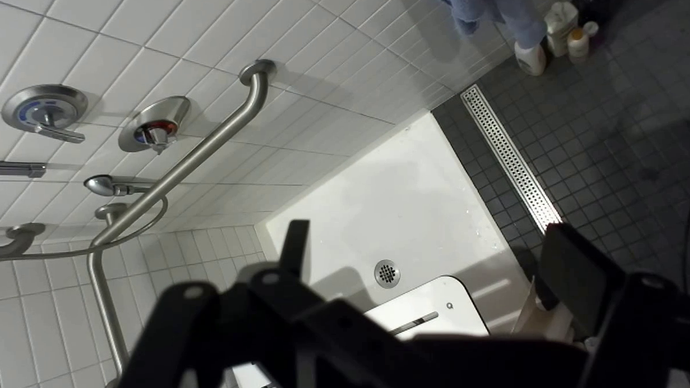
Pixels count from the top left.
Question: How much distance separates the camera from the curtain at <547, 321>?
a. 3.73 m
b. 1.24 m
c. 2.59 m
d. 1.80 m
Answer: b

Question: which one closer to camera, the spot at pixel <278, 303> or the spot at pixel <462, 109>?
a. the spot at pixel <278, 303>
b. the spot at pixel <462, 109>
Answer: a

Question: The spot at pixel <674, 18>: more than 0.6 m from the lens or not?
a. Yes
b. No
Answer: a

